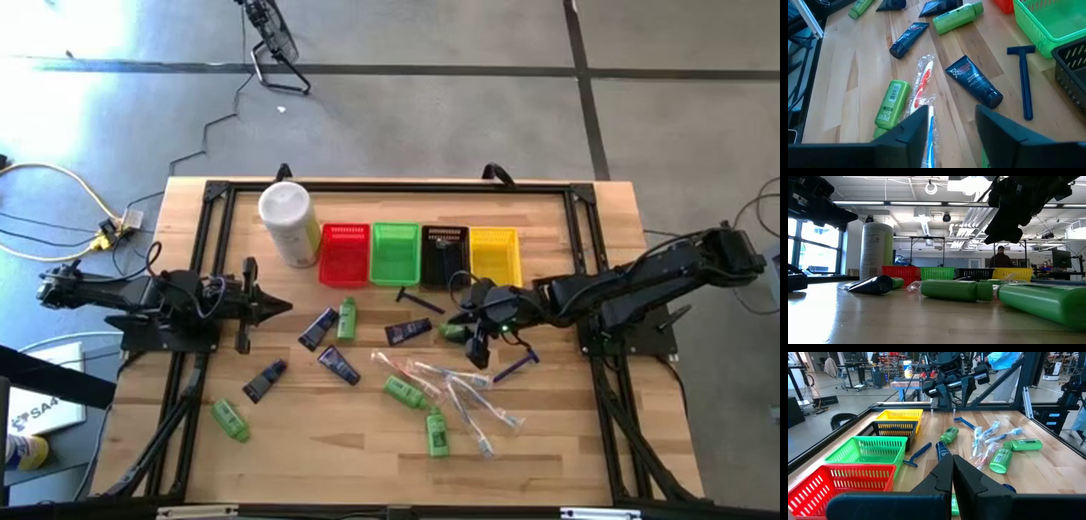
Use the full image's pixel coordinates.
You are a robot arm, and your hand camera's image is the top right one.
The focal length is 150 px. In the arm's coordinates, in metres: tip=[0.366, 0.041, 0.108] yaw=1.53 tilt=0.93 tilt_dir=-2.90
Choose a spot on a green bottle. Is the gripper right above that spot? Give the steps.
Green bottle: pixel (891, 103)
Where the gripper would land: (977, 137)
Error right in the picture ≈ -0.122 m
Error up in the picture ≈ 0.054 m
Picture right, in the arm's axes = (cos(yaw), sin(yaw)) = (cos(1.53), sin(1.53)) = (0.041, 0.999)
Picture up, in the arm's axes = (-sin(yaw), cos(yaw)) = (-0.999, 0.041)
Move = error right * picture right + error up * picture up = -0.122 * (0.041, 0.999) + 0.054 * (-0.999, 0.041) = (-0.059, -0.120) m
Goal = tip + move = (0.366, 0.041) + (-0.059, -0.120) = (0.307, -0.079) m
Length of the move = sqrt((-0.059)^2 + (-0.120)^2) = 0.134 m
Lined up (within 0.02 m)? 0.134 >= 0.02, so no
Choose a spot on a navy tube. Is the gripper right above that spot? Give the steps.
Navy tube: pixel (974, 80)
Where the gripper would land: (977, 137)
Error right in the picture ≈ 0.008 m
Error up in the picture ≈ 0.072 m
Picture right, in the arm's axes = (cos(yaw), sin(yaw)) = (cos(1.53), sin(1.53)) = (0.041, 0.999)
Picture up, in the arm's axes = (-sin(yaw), cos(yaw)) = (-0.999, 0.041)
Move = error right * picture right + error up * picture up = 0.008 * (0.041, 0.999) + 0.072 * (-0.999, 0.041) = (-0.072, 0.011) m
Goal = tip + move = (0.366, 0.041) + (-0.072, 0.011) = (0.294, 0.052) m
Length of the move = sqrt((-0.072)^2 + 0.011^2) = 0.073 m
Lined up (within 0.02 m)? 0.073 >= 0.02, so no
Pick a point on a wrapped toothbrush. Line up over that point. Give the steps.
Wrapped toothbrush: pixel (920, 88)
Where the gripper would land: (977, 137)
Error right in the picture ≈ -0.082 m
Error up in the picture ≈ 0.080 m
Picture right, in the arm's axes = (cos(yaw), sin(yaw)) = (cos(1.53), sin(1.53)) = (0.041, 0.999)
Picture up, in the arm's axes = (-sin(yaw), cos(yaw)) = (-0.999, 0.041)
Move = error right * picture right + error up * picture up = -0.082 * (0.041, 0.999) + 0.080 * (-0.999, 0.041) = (-0.083, -0.079) m
Goal = tip + move = (0.366, 0.041) + (-0.083, -0.079) = (0.283, -0.038) m
Length of the move = sqrt((-0.083)^2 + (-0.079)^2) = 0.115 m
Lined up before the move (within 0.02 m)? 0.115 >= 0.02, so no
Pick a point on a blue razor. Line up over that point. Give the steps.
Blue razor: pixel (1024, 79)
Where the gripper would land: (977, 137)
Error right in the picture ≈ 0.072 m
Error up in the picture ≈ 0.069 m
Picture right, in the arm's axes = (cos(yaw), sin(yaw)) = (cos(1.53), sin(1.53)) = (0.041, 0.999)
Picture up, in the arm's axes = (-sin(yaw), cos(yaw)) = (-0.999, 0.041)
Move = error right * picture right + error up * picture up = 0.072 * (0.041, 0.999) + 0.069 * (-0.999, 0.041) = (-0.066, 0.075) m
Goal = tip + move = (0.366, 0.041) + (-0.066, 0.075) = (0.300, 0.116) m
Length of the move = sqrt((-0.066)^2 + 0.075^2) = 0.100 m
Lined up before the move (within 0.02 m)? 0.100 >= 0.02, so no
